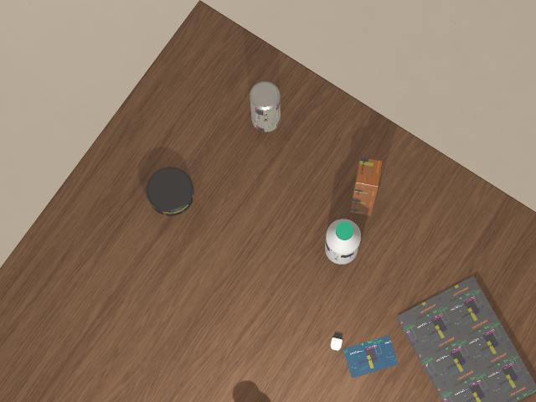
Question: Camera-to-card @ 370,356 range? Use feet.
Answer: 7.6 ft.

Question: What's the z-distance of the bottle @ 342,241 from the camera? Use feet.
Answer: 7.4 ft.

Question: Point 58,155 and the can @ 170,191: which one is nearer to the camera?
Answer: The can @ 170,191.

